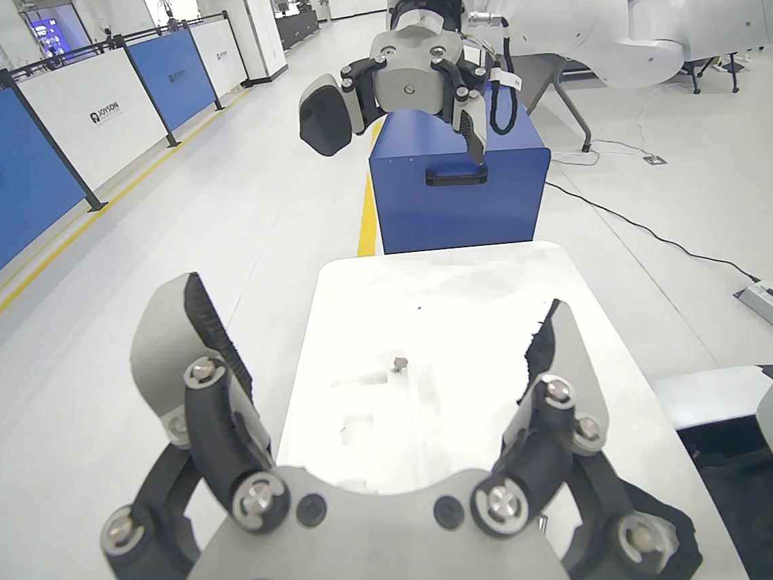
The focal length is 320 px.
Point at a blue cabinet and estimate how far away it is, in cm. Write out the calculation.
Pixel: (458, 193)
Opposite edges: (372, 184), (547, 168)
Apparent span = sqrt((547 - 372)^2 + (184 - 168)^2) = 176 px
True span ≈ 40.2 cm
Distance from the camera = focal length * true span / apparent span = 320 * 40.2 / 176 = 73.1 cm
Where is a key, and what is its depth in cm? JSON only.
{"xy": [398, 363], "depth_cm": 54.8}
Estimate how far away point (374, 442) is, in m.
0.47
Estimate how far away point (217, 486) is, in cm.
6.6
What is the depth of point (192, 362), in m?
0.09
